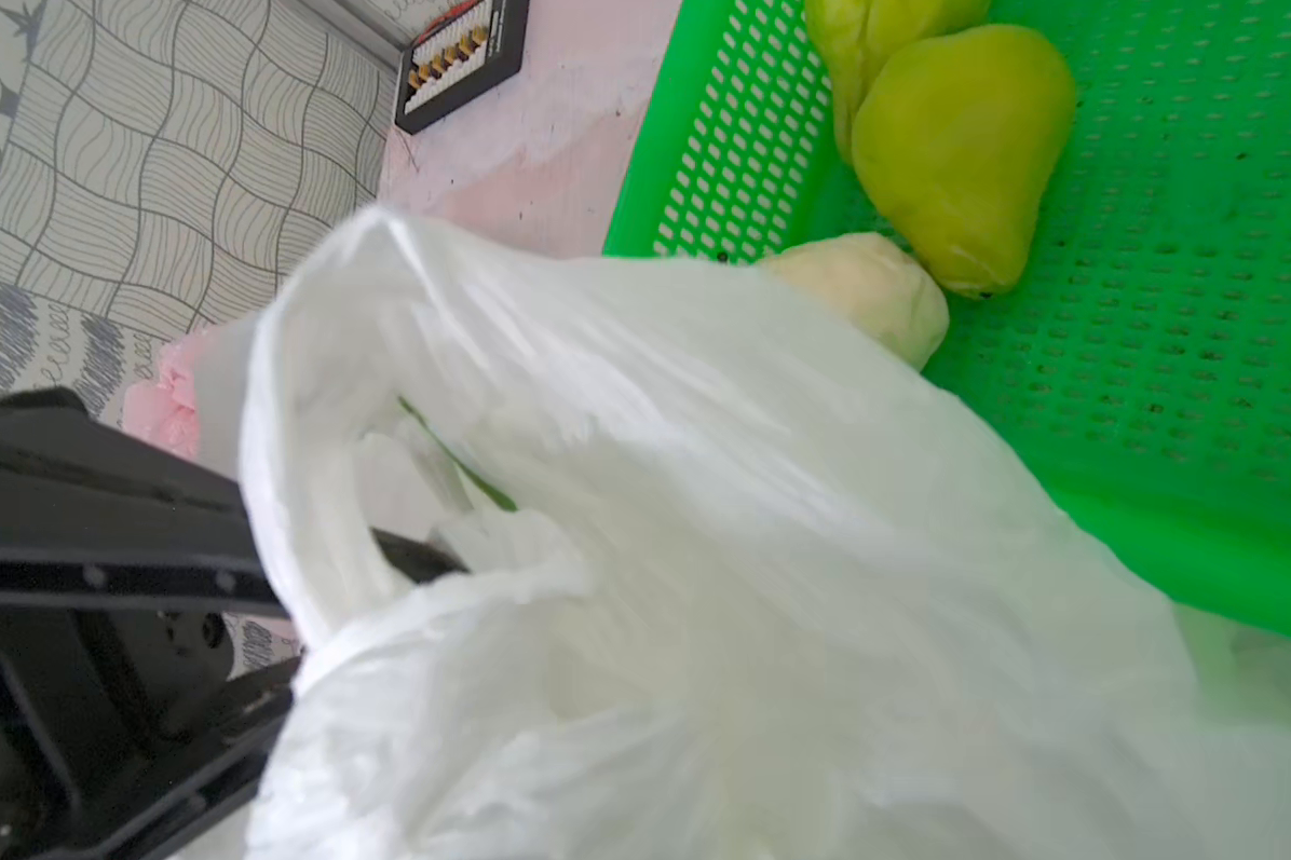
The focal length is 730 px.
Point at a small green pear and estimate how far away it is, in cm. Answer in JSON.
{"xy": [966, 115], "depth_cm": 25.2}
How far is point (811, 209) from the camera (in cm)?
35.3
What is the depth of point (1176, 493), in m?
0.246
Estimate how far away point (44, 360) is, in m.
0.529
